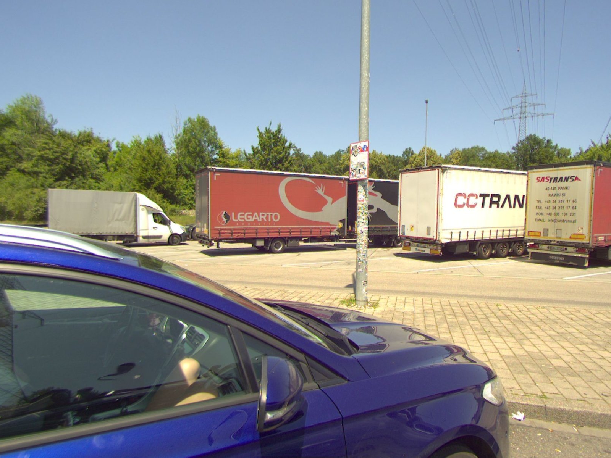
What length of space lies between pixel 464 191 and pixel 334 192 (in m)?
6.90

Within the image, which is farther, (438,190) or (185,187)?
(185,187)

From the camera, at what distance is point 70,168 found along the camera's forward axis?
3720cm

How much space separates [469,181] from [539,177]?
8.81 ft

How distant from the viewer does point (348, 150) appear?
663 cm

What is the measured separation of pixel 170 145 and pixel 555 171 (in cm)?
4133

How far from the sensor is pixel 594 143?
3826 cm

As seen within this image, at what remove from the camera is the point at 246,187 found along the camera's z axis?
1825 cm

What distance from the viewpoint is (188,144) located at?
133 ft

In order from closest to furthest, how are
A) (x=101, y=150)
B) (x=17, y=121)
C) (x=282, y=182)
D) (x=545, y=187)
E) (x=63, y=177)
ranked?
1. (x=545, y=187)
2. (x=282, y=182)
3. (x=63, y=177)
4. (x=17, y=121)
5. (x=101, y=150)

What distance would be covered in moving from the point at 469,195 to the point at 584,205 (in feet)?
13.8

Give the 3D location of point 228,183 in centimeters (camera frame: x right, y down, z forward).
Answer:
(-363, -208, 1778)

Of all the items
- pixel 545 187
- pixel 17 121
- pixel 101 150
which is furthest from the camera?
pixel 101 150

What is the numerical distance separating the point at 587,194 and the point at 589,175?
68 centimetres

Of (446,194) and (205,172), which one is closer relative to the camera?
(446,194)

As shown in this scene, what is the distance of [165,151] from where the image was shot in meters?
44.9

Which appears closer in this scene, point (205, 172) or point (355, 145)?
point (355, 145)

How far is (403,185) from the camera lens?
17.4 metres

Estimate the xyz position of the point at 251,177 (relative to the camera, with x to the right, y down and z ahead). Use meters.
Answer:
(-2.60, -2.42, 18.34)

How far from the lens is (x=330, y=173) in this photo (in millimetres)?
20604

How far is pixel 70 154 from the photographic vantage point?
37.0 meters

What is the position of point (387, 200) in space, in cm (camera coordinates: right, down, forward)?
(498, -167, 2272)

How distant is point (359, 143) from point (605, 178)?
1359 centimetres
